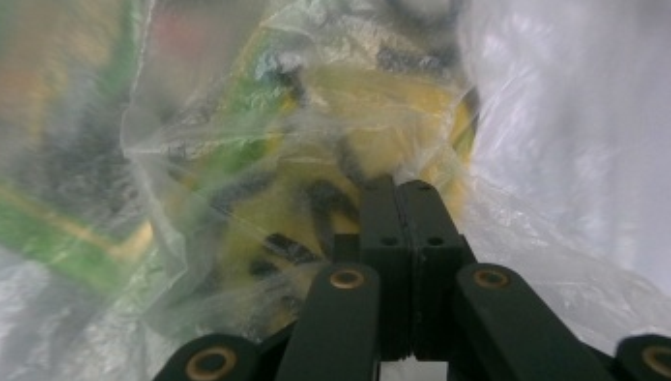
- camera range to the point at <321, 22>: 0.14 m
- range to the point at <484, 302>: 0.06 m
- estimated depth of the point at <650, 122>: 0.14 m
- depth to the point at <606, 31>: 0.16 m
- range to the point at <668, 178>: 0.14 m
